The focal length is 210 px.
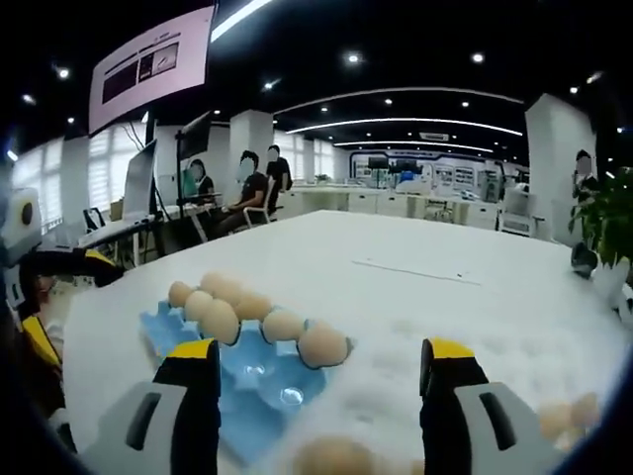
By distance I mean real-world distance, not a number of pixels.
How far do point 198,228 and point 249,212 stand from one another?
1.887ft

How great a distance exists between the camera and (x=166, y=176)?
10.993 ft

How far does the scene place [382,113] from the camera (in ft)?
13.70

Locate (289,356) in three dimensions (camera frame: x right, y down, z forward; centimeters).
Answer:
(-2.5, 9.3, 15.5)

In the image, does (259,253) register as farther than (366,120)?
No

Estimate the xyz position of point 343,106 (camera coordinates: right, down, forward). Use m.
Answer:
(0.556, -3.263, 4.102)

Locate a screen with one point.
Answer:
(153,64)

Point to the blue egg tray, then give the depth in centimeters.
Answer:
(257, 381), 12.6 centimeters

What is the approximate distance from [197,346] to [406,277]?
0.36 m

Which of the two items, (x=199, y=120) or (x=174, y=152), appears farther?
(x=174, y=152)

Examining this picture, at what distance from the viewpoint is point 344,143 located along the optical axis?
554.4 cm

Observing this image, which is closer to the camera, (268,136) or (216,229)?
(216,229)

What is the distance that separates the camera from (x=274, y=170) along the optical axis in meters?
3.42

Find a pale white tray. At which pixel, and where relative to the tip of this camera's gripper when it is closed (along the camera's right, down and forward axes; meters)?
[396, 406], offset (0.044, 0.063, -0.016)

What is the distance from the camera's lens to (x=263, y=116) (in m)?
3.85

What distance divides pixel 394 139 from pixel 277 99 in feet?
11.10

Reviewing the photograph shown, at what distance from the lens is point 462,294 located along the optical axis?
0.29 metres

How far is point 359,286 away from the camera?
342 mm

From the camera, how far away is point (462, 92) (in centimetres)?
237.8

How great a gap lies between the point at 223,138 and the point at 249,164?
3.30 m

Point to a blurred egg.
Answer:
[331, 457]
